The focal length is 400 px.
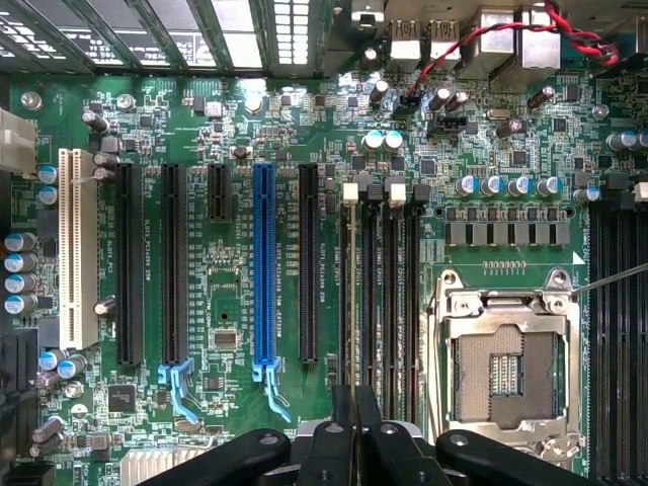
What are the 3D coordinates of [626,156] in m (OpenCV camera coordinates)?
(0.154, -0.046, 0.200)

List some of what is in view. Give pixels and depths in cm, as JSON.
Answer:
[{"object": "socket", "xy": [503, 375], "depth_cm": 19.4}]

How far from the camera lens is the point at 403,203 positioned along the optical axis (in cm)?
17.5

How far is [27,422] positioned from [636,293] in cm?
29.5

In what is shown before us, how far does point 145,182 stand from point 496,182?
0.543 ft

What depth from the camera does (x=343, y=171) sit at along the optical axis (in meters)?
0.191

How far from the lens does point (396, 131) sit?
192mm

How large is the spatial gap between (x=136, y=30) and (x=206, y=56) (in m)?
0.032

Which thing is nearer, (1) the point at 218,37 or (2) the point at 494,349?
(1) the point at 218,37

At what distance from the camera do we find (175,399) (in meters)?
0.170

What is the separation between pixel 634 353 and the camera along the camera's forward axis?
0.199 meters

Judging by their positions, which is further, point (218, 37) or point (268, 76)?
point (268, 76)

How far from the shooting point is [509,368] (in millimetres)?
194

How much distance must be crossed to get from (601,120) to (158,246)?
22.7 cm

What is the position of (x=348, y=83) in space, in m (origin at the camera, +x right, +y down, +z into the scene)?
(0.012, -0.079, 0.191)

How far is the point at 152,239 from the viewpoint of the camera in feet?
0.609

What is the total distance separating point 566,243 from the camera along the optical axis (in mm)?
192
